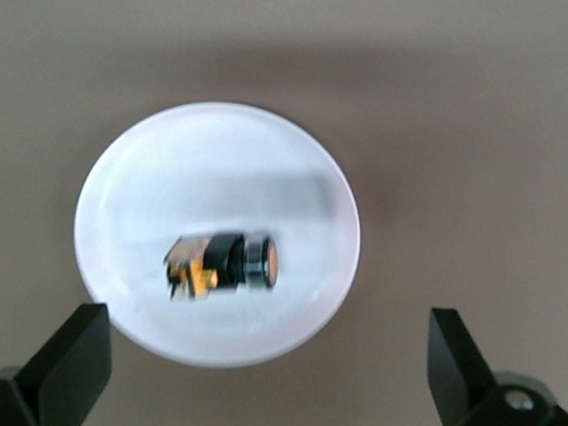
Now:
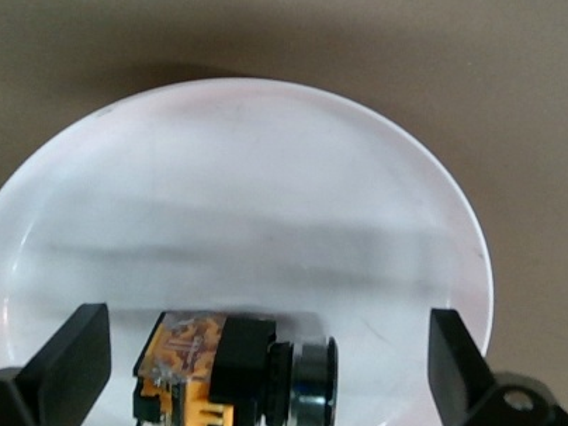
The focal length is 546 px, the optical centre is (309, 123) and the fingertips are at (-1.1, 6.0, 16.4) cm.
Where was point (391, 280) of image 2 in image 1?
[306, 207]
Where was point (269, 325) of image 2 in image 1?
[236, 235]
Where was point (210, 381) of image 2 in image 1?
[202, 261]
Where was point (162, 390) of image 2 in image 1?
[180, 267]
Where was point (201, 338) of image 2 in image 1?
[200, 243]
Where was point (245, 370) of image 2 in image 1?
[219, 254]
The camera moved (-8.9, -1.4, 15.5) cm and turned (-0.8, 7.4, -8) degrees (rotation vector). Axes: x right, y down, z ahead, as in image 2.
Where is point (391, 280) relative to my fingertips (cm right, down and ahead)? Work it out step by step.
In image 1: (306, 207)
Lens distortion: small
With the camera's turn undone = (306, 207) rotated by (0.8, -7.4, 8) degrees = (224, 194)
Parallax in x = 224 - 391 = -167 px
Pixels from centre = 224 - 309 = -85 px
Depth = (focal length × move right - pixels from centre × move ahead) / parallax = (546 × (-8.9) - (-85) × 15.5) / (-167) = (-4859.4 - (-1317.5)) / (-167) = -3541.9 / (-167) = 21.2 cm
Right of the camera = (x - centre x) × depth / focal length = (391 - 309) × 21.2 / 546 = 3.2 cm
Down from the camera = (y - centre y) × depth / focal length = (280 - 123) × 21.2 / 546 = 6.1 cm
From the fingertips = (right, down, depth) - fingertips = (3.2, 6.1, 21.2) - (-1.1, 6.0, 16.4) = (4.3, 0.1, 4.8) cm
Between the fingers? no
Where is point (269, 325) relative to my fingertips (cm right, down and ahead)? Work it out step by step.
In image 1: (236, 235)
Lens distortion: small
With the camera's turn undone = (236, 235) rotated by (0.8, -7.4, 8) degrees = (148, 214)
Parallax in x = 148 - 269 = -121 px
Pixels from centre = 148 - 309 = -161 px
Depth = (focal length × move right - pixels from centre × move ahead) / parallax = (546 × (-8.9) - (-161) × 15.5) / (-121) = (-4859.4 - (-2495.5)) / (-121) = -2363.9 / (-121) = 19.5 cm
Right of the camera = (x - centre x) × depth / focal length = (269 - 309) × 19.5 / 546 = -1.4 cm
Down from the camera = (y - centre y) × depth / focal length = (325 - 123) × 19.5 / 546 = 7.2 cm
From the fingertips = (right, down, depth) - fingertips = (-1.4, 7.2, 19.5) - (-1.1, 6.0, 16.4) = (-0.3, 1.2, 3.1) cm
Between the fingers? no
